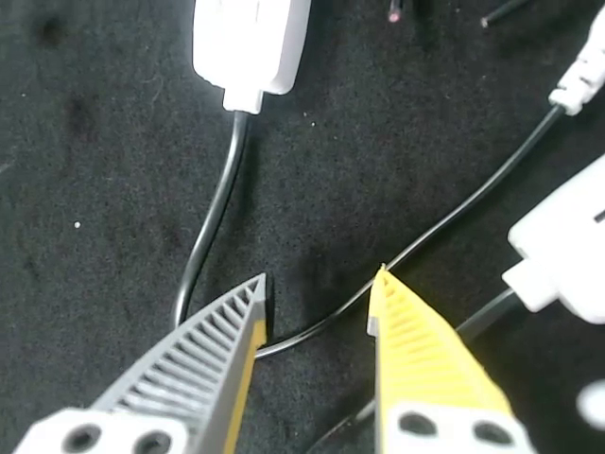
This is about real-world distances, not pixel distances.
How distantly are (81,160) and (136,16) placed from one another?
0.186 feet

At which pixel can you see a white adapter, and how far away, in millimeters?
(250, 43), 124 millimeters

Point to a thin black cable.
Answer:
(312,330)

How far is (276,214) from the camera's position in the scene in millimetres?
140

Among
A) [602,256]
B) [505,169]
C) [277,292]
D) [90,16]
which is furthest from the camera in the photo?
[90,16]

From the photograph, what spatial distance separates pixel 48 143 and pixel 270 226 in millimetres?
98

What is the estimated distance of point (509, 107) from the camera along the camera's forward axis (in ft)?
0.393

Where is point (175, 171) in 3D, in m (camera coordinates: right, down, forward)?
(-0.041, -0.018, 0.152)

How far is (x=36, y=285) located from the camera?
17.1 centimetres

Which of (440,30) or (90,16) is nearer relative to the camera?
(440,30)

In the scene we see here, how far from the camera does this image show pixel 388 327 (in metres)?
0.100

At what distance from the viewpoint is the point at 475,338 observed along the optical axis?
122 mm

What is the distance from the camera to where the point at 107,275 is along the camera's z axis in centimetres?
16.0

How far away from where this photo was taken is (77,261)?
0.540 feet

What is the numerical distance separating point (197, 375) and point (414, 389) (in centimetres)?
4.3

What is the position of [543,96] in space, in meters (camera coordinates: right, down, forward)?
(0.068, -0.034, 0.117)

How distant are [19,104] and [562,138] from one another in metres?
0.193

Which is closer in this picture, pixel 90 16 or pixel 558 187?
pixel 558 187

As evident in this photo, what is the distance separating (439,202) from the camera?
125 millimetres
